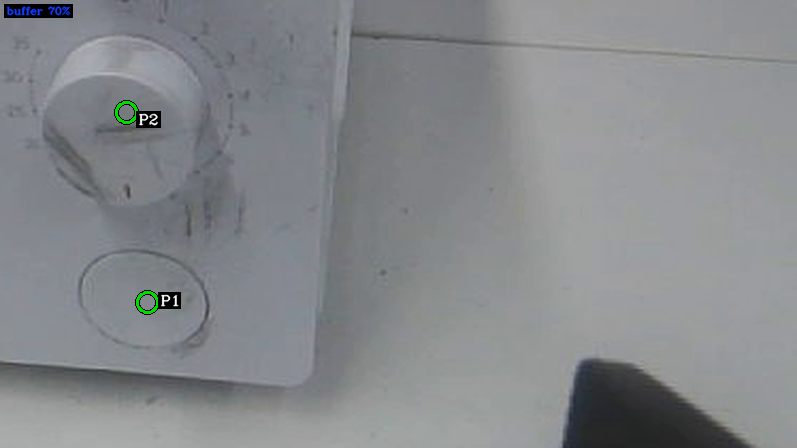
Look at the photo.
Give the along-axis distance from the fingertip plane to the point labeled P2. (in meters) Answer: 0.121 m
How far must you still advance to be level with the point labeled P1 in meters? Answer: 0.154 m
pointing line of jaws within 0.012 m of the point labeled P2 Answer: nope
